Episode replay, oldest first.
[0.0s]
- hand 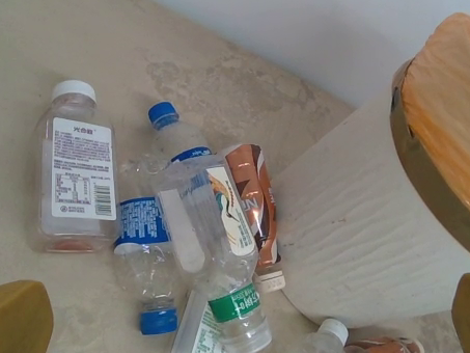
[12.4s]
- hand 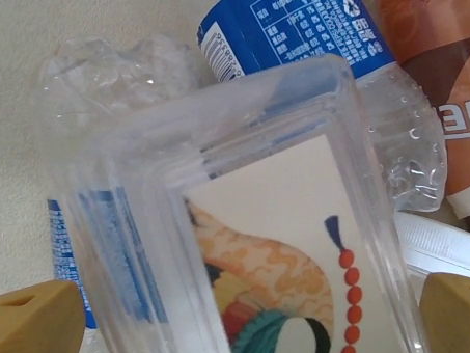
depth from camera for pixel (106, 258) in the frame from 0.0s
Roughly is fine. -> Approximately 37 cm.
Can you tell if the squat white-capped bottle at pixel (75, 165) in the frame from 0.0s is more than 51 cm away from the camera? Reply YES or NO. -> NO.
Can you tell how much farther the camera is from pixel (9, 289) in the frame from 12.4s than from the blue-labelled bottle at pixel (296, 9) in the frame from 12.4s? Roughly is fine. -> by 5 cm
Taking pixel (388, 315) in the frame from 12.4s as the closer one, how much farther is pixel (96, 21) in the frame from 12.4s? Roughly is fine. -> My estimate is 10 cm.
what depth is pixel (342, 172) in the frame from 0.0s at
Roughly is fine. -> Its depth is about 40 cm.
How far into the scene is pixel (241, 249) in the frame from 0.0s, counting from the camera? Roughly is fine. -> Roughly 33 cm from the viewpoint.
